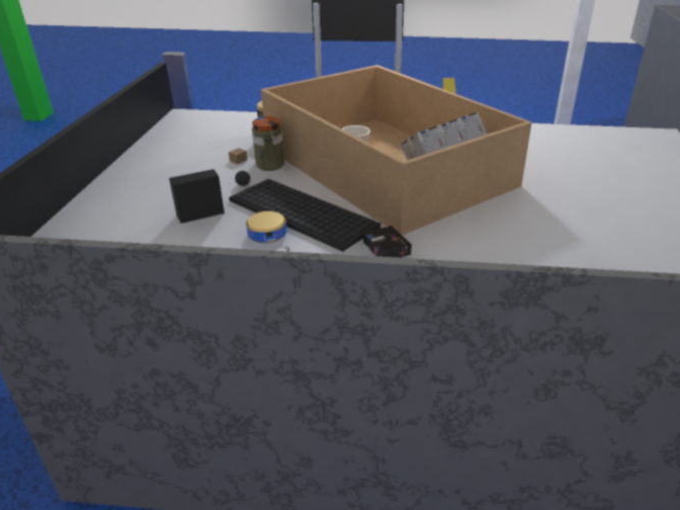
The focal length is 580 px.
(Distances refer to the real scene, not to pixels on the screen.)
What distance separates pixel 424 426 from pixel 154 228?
0.73 meters

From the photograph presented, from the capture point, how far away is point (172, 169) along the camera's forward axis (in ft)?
5.17

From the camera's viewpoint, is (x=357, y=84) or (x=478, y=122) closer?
(x=478, y=122)

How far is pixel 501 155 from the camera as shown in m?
1.35

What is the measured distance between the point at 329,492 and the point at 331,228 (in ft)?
2.00

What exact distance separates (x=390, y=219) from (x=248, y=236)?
1.017 feet

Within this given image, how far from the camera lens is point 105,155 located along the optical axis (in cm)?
157.8

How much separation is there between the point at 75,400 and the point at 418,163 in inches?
34.81

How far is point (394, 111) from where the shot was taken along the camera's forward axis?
176.9cm

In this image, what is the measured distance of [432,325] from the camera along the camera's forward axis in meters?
1.03

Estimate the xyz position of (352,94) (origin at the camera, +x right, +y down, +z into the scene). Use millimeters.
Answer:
(39, -485, 1761)

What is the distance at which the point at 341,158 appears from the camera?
1366 millimetres

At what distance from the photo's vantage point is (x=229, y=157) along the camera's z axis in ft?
5.27

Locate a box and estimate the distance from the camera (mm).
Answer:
(387, 243), 1194 mm

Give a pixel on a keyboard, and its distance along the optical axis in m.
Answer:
[307,214], 1.325 m

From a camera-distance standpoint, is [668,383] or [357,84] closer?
[668,383]

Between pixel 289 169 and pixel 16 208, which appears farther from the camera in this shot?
pixel 289 169

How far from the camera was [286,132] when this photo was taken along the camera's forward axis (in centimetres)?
154.9

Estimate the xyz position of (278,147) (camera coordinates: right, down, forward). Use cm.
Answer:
(-15.8, -28.1, 152.8)
